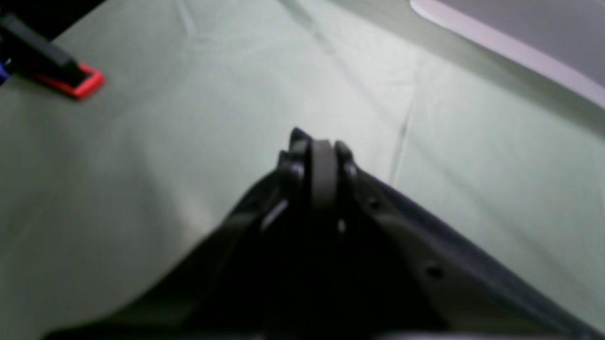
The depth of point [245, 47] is 321 millimetres.
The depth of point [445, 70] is 373 millimetres.
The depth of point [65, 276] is 191 millimetres.
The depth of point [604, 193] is 322 millimetres.
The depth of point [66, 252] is 197 millimetres.
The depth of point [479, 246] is 257 millimetres.
